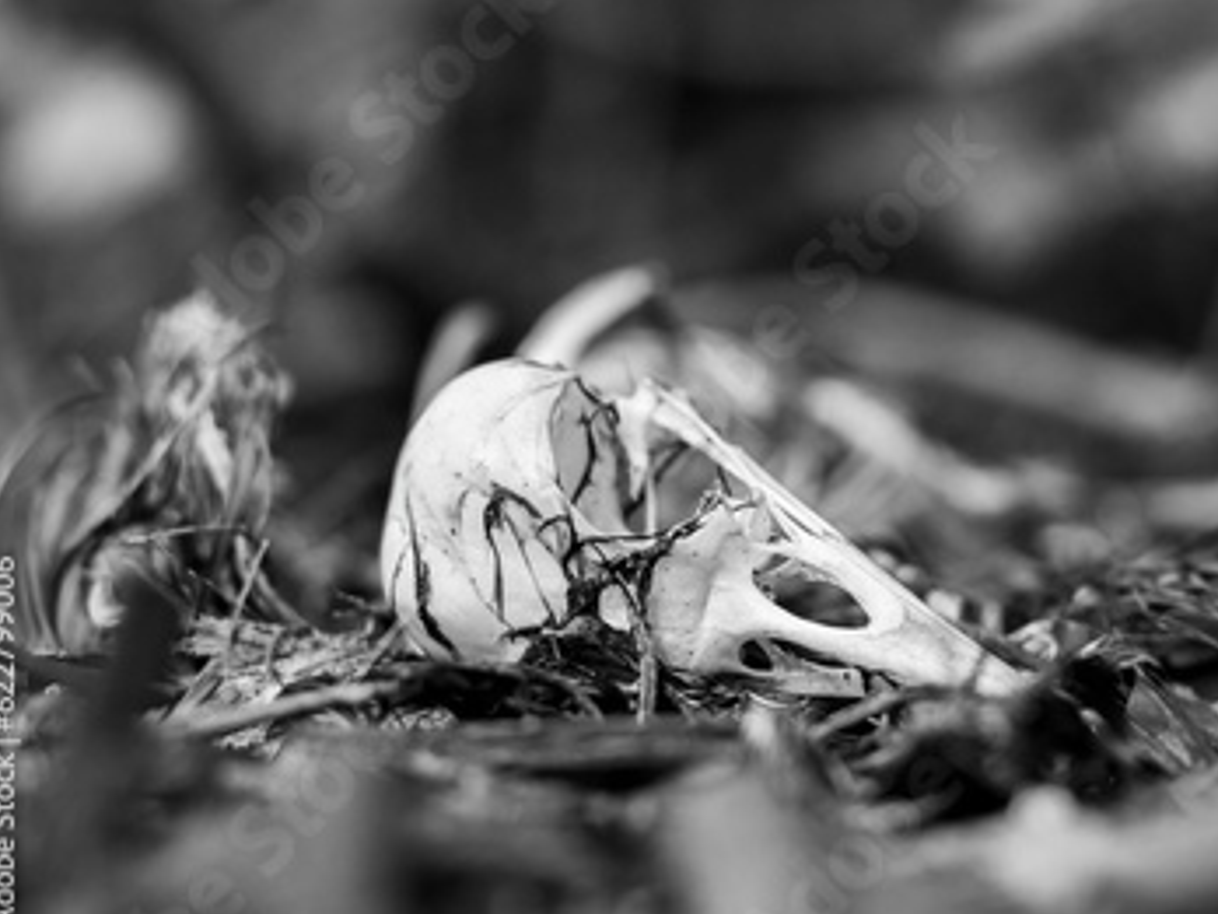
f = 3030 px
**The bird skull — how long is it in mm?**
30 millimetres

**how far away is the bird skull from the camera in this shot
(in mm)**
141 millimetres

